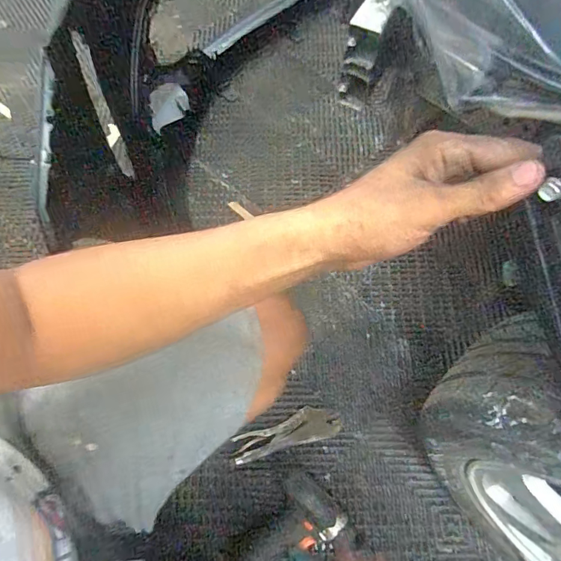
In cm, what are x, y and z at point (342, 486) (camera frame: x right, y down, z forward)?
(10.9, 36.4, 75.8)

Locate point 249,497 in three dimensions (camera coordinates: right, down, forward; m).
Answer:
(-0.053, 0.372, 0.733)

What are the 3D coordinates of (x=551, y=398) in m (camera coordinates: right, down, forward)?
(0.245, 0.106, 0.390)

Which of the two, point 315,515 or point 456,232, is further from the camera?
point 456,232

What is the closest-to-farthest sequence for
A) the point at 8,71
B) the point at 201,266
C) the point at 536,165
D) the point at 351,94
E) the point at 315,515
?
the point at 536,165 → the point at 201,266 → the point at 351,94 → the point at 315,515 → the point at 8,71

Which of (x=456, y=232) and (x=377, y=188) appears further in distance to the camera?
(x=456, y=232)

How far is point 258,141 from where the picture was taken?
3.495 ft

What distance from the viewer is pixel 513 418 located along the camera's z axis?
0.41 metres

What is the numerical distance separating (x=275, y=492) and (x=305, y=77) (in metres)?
0.99

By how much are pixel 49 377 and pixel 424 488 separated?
0.68 meters

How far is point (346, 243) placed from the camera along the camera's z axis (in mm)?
276

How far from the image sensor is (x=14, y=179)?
100.3cm

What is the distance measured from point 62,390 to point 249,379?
19.7cm

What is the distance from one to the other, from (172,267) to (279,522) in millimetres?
569

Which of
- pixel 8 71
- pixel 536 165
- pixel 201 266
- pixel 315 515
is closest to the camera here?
pixel 536 165

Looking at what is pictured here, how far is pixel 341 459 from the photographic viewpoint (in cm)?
77.2

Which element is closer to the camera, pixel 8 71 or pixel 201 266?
pixel 201 266

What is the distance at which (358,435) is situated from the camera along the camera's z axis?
0.78 meters

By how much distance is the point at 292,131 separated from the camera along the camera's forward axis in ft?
3.49

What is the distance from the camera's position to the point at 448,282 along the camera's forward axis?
34.71 inches

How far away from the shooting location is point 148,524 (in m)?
0.47

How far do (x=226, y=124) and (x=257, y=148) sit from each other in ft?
0.32

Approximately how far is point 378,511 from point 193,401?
474 millimetres
